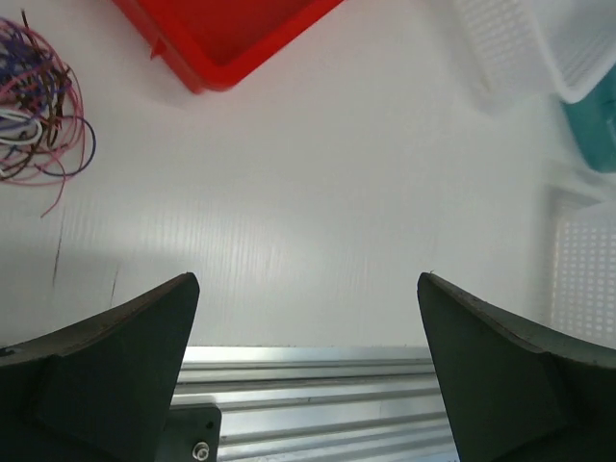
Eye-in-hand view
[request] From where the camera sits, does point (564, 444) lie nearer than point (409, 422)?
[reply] Yes
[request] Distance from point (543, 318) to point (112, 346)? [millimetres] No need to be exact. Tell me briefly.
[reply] 648 millimetres or so.
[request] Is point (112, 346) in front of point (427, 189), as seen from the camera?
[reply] Yes
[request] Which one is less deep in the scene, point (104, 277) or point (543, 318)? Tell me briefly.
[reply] Point (104, 277).
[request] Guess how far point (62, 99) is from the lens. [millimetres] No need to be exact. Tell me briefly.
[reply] 288 millimetres or so.
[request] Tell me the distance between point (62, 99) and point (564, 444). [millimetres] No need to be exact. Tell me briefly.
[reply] Around 350 millimetres, point to point.
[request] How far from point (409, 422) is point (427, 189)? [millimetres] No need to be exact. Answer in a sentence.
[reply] That's roughly 283 millimetres.
